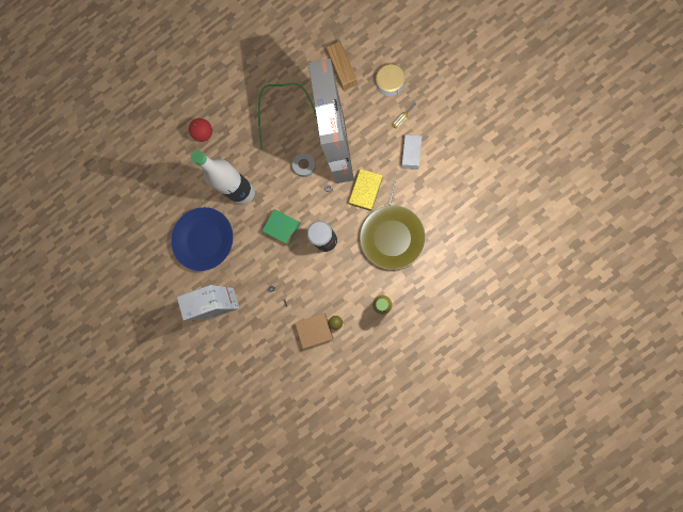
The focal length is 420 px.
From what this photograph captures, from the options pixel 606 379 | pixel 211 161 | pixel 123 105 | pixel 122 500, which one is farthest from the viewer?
pixel 123 105

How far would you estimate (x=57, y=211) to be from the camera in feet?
4.292

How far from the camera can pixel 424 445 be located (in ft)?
3.618

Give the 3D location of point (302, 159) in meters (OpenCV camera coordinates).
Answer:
(-0.115, -0.284, 1.224)

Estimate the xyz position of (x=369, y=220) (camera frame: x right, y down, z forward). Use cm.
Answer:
(8.0, -10.1, 117.6)

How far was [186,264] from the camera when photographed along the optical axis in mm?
1220

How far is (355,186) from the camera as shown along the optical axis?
118.4cm

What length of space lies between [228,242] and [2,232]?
29.71 inches

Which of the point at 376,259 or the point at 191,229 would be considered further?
the point at 191,229

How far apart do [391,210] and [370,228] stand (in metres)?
0.076

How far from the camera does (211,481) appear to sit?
115.2 cm

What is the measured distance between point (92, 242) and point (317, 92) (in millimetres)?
856

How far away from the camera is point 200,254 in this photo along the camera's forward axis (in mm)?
1234

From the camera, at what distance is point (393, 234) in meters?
1.178

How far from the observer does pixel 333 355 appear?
1.158 metres

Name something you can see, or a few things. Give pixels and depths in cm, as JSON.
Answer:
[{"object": "sponge", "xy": [365, 190], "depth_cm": 118.0}, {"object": "plate", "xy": [202, 239], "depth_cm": 123.9}, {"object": "can", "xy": [391, 80], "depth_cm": 120.4}, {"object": "block", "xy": [342, 65], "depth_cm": 122.6}]

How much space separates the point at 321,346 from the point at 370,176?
0.499m

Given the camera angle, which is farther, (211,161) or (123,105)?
(123,105)
